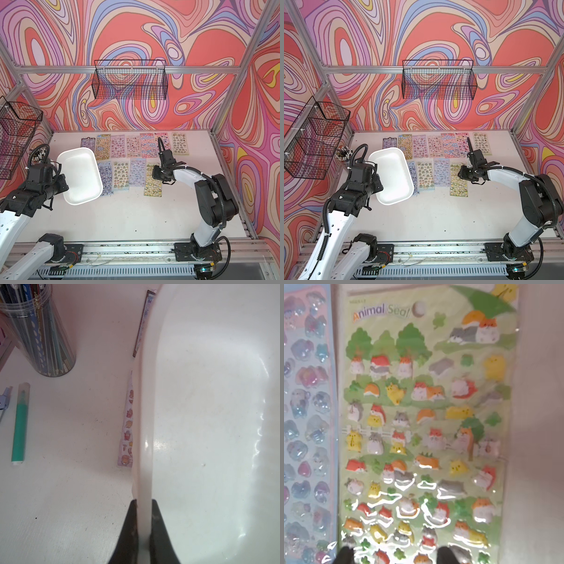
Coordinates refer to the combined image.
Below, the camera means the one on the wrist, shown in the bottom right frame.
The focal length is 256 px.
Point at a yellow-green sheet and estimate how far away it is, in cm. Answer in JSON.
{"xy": [428, 424], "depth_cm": 14.2}
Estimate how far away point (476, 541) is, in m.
0.134
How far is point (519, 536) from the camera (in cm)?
12.6
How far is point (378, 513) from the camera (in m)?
0.155
